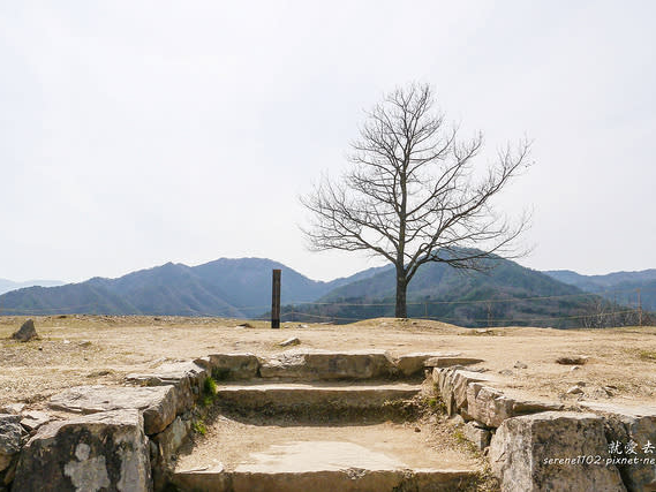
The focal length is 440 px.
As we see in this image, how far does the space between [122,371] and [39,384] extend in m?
0.72

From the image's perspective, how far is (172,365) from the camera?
4.59 metres

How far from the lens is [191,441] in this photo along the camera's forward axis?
12.3 ft

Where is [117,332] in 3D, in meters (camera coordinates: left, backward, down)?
(4.33, -9.09, 1.78)

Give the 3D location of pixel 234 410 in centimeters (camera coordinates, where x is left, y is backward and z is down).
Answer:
(97, -459, 171)

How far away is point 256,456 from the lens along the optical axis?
11.6 feet

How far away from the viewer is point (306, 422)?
176 inches

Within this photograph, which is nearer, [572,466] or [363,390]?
[572,466]

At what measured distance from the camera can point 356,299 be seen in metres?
67.9

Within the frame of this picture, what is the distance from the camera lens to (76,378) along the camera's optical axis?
414cm

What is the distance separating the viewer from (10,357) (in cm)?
563

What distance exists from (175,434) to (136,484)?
79 centimetres

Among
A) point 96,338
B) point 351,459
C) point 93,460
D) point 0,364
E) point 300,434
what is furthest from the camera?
point 96,338

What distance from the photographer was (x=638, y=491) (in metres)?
2.86

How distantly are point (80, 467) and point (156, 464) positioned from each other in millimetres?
544

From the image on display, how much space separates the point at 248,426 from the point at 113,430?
5.67 feet

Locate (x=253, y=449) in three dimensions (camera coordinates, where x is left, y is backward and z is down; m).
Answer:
(0.63, -3.71, 1.71)

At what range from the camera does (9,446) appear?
274 centimetres

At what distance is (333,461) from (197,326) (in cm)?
881

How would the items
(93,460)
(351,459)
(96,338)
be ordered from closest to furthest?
(93,460), (351,459), (96,338)

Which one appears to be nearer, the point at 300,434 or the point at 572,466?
the point at 572,466

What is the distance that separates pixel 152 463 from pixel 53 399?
94 cm

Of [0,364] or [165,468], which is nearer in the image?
[165,468]
